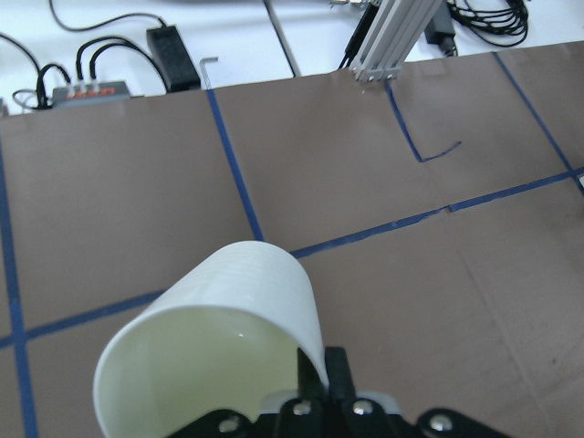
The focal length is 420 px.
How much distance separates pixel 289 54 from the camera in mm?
699

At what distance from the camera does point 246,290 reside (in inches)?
5.60

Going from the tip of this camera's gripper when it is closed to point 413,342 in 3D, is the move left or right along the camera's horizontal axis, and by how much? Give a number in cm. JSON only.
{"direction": "right", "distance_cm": 11.8}

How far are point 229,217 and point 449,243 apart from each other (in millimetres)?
273

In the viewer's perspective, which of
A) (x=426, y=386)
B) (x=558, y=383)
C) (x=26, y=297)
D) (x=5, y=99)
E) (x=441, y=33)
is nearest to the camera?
(x=26, y=297)

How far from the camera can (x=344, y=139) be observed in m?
0.56

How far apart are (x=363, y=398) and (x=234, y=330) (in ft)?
0.33

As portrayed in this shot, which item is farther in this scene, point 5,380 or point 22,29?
point 22,29

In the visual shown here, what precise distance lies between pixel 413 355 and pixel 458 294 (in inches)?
3.86

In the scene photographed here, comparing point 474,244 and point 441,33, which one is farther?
point 441,33

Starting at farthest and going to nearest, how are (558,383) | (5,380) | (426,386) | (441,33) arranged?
(441,33) → (558,383) → (426,386) → (5,380)

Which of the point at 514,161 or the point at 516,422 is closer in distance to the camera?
the point at 516,422

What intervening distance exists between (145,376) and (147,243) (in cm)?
29.1

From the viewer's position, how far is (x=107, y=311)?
403 millimetres

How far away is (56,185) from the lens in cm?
44.1

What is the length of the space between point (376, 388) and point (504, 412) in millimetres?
147

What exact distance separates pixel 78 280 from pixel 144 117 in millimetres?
204

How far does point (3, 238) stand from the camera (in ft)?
1.34

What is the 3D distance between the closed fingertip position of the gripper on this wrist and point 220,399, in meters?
0.05

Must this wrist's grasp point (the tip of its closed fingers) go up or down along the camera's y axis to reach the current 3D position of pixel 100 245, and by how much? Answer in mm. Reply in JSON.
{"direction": "up", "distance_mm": 33}

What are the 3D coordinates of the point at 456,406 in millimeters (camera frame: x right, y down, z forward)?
(170, 194, 442)

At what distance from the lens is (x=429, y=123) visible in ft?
1.98

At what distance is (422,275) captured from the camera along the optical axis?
499 mm

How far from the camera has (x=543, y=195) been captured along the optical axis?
0.60 m

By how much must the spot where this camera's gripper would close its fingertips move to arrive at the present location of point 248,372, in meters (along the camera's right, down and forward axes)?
(-0.033, 0.011, 0.031)

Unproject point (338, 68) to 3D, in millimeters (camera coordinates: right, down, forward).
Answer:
(64, -218, 606)

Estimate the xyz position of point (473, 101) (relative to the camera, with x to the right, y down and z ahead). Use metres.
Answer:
(0.273, -0.182, 0.645)
